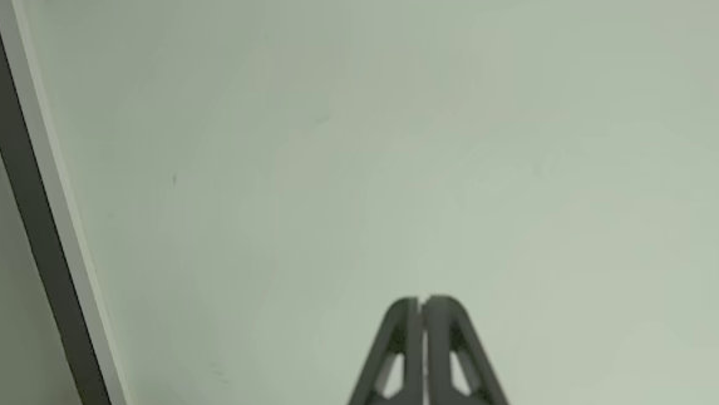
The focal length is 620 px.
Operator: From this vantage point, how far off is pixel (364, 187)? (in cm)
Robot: 70.7 cm
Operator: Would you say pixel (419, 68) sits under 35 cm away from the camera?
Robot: Nope
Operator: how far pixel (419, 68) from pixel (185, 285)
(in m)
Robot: 0.401 m
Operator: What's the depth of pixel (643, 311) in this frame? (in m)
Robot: 0.728 m
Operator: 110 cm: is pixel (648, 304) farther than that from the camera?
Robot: Nope
